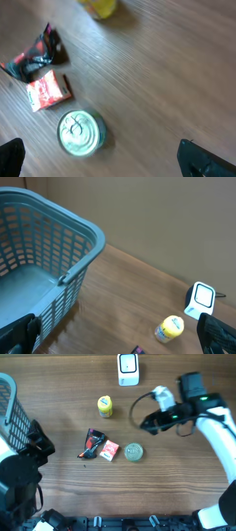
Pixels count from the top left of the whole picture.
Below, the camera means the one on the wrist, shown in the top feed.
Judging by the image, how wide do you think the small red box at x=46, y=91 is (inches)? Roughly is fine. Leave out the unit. 2
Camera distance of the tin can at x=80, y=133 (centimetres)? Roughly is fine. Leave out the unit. 24
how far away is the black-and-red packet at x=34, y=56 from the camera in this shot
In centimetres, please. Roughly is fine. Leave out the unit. 30
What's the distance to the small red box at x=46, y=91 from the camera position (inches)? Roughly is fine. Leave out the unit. 11
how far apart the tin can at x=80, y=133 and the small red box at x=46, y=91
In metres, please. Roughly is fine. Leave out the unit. 0.10
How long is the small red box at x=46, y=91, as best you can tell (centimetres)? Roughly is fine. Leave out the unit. 8
